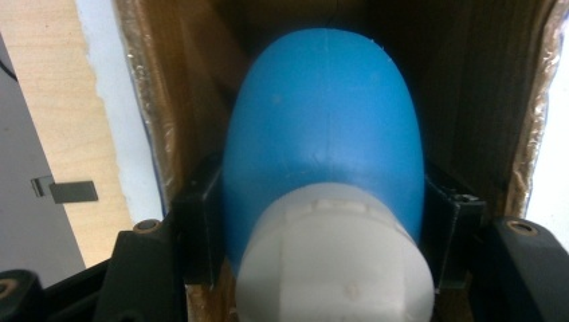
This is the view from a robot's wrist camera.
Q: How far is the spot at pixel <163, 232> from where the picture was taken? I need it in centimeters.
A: Approx. 6.8 centimeters.
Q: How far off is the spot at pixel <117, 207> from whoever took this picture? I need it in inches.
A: Approx. 10.6 inches.
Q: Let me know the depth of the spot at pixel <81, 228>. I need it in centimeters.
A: Approx. 27.9 centimeters.
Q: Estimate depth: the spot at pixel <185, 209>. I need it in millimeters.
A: Approx. 72 millimeters.
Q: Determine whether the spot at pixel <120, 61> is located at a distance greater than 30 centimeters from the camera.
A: No.
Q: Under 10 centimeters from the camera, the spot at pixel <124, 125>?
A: No.
